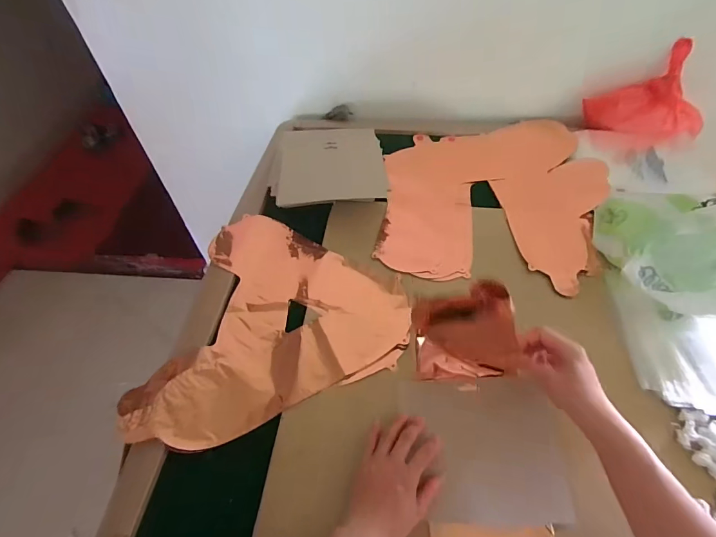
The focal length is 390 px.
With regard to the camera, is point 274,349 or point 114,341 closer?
point 274,349

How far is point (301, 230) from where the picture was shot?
0.74 metres

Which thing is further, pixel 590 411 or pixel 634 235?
pixel 634 235

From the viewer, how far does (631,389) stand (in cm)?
52.8

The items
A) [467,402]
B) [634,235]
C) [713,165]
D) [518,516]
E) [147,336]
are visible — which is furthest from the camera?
[147,336]

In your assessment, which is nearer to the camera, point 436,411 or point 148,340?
point 436,411

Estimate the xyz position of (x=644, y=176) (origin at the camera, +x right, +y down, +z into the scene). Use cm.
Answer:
(54.2, -17.5, 73.3)

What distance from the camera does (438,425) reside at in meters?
0.51

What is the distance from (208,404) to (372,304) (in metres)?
0.28

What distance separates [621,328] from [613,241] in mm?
145

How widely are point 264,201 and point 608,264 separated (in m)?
0.62

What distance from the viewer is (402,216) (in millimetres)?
734

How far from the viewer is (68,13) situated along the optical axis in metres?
0.83

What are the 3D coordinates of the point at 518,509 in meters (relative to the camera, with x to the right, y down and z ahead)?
(0.188, 0.283, 0.455)

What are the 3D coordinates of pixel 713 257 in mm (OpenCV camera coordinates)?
(571, -18, 622)

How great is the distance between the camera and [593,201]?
28.91 inches

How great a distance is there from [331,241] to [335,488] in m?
0.39

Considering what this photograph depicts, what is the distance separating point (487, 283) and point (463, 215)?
33.8 cm

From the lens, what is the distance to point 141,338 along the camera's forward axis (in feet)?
4.17

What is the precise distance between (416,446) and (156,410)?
0.35 meters

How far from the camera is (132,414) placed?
52.5 centimetres

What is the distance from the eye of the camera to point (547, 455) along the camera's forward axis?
46.9cm

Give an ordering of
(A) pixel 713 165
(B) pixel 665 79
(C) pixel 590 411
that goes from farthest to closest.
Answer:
(A) pixel 713 165 > (B) pixel 665 79 > (C) pixel 590 411
